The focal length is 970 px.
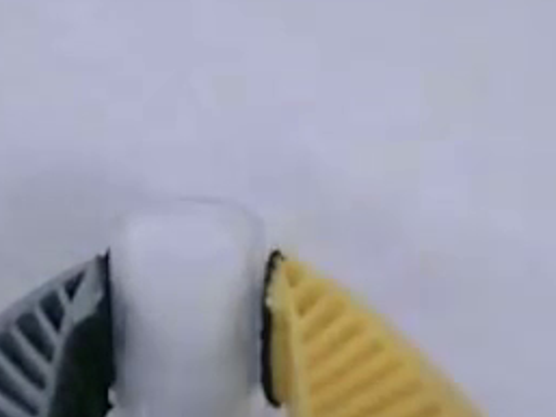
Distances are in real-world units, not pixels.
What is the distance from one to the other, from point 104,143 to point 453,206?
0.174 ft

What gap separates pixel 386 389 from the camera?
108 millimetres

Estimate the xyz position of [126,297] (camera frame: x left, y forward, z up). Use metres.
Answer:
(0.020, 0.128, -0.012)

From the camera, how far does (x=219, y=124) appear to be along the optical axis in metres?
0.144

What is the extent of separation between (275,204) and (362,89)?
0.87 inches

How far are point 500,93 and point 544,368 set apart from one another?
0.143 feet

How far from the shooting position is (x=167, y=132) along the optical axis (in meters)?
0.146

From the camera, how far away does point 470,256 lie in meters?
0.146

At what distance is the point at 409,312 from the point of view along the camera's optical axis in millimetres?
151

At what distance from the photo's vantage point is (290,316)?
12.0 cm

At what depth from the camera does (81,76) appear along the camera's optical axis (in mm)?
145

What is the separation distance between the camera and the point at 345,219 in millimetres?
146

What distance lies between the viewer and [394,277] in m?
0.149

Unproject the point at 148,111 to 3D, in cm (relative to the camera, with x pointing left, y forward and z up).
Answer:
(1.9, 14.5, 1.5)

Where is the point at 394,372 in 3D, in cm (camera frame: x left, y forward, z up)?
(-1.3, 11.1, -1.8)

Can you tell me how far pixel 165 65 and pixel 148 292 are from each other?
0.115 ft

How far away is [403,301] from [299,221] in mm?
20
